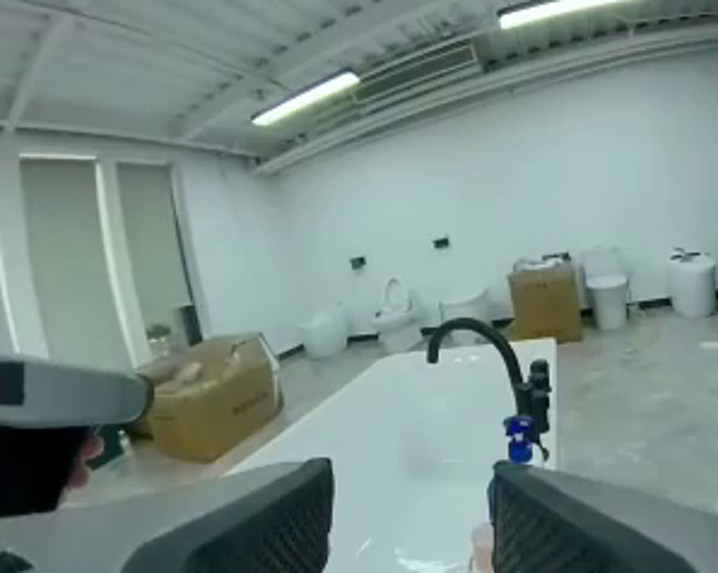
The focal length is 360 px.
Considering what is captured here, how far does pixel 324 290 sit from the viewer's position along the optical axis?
4615 millimetres

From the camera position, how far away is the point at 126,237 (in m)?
3.172

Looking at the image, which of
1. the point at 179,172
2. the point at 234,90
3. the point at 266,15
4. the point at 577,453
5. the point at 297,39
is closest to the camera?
the point at 577,453

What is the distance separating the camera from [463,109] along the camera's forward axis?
3.424 metres

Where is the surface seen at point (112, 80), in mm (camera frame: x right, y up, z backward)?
(-1959, 1544, -2361)

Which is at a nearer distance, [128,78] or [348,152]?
[128,78]

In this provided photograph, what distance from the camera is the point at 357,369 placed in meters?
3.393

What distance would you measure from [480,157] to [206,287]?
124.38 inches

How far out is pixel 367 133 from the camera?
3985mm

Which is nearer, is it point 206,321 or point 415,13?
point 415,13

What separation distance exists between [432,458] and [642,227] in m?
3.081

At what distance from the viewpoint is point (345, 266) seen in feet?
14.433

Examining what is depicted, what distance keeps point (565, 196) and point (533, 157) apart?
0.499 meters

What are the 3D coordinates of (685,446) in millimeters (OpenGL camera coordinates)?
(1288, -677, -1048)

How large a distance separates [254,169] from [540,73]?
338.0 cm

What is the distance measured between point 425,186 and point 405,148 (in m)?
0.493

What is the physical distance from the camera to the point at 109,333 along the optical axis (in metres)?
2.994

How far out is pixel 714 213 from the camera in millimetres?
2394

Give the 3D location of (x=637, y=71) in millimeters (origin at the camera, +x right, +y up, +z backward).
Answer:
(2612, 2097, -2525)

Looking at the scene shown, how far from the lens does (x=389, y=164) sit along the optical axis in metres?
3.927

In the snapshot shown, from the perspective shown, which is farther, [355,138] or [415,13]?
[355,138]

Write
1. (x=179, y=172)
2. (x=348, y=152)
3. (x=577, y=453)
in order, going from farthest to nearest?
(x=348, y=152), (x=179, y=172), (x=577, y=453)

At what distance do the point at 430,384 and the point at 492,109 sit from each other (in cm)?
314.6
